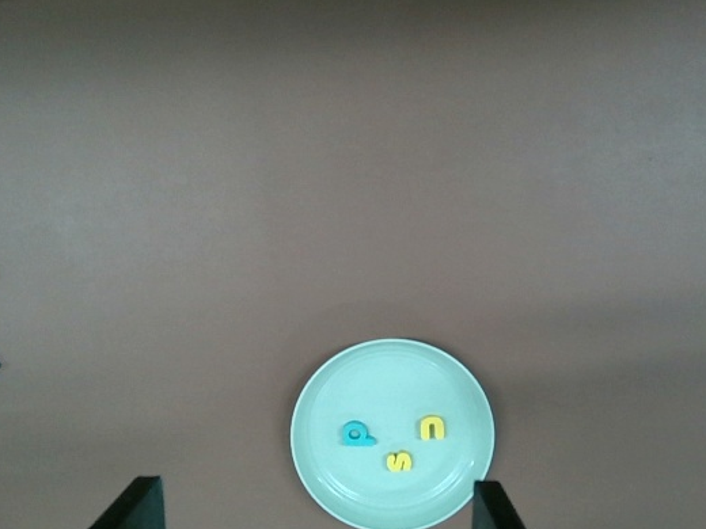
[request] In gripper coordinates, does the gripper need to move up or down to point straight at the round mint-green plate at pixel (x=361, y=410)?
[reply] Down.
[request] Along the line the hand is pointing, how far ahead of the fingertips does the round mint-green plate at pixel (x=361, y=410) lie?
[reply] 35.5 cm.
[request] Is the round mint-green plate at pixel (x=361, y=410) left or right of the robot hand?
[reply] Right.
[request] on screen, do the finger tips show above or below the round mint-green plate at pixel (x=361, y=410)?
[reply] Below.
